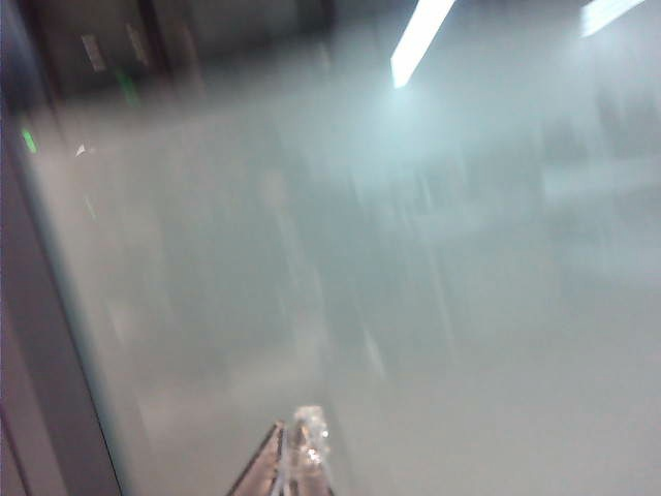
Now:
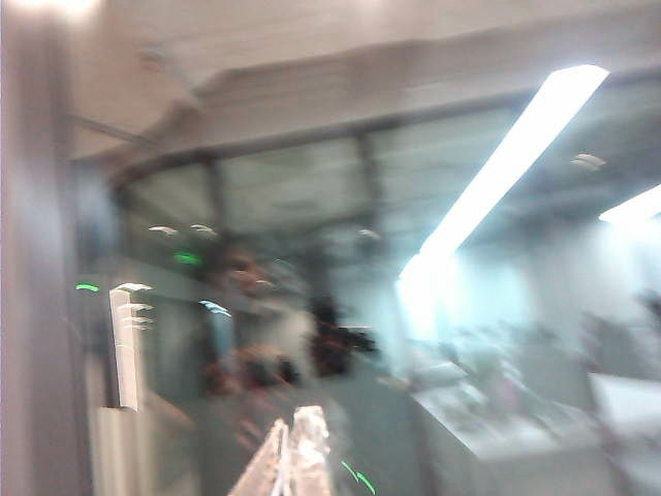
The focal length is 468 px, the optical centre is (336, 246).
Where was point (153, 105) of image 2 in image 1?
out of view
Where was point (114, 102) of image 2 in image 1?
out of view
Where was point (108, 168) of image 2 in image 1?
out of view
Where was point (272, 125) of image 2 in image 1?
out of view
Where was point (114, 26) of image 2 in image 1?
out of view
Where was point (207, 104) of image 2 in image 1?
out of view
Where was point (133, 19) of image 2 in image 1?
out of view
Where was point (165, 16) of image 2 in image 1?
out of view
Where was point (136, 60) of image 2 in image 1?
out of view
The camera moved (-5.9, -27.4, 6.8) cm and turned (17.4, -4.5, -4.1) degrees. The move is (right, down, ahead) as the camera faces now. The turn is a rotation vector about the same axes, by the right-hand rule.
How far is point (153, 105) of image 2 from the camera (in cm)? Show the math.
In image 1: out of view, so can't triangulate
Depth by eye ~ 238.5 cm
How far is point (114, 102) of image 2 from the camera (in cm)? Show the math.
In image 1: out of view, so can't triangulate
Depth by eye ~ 226.5 cm
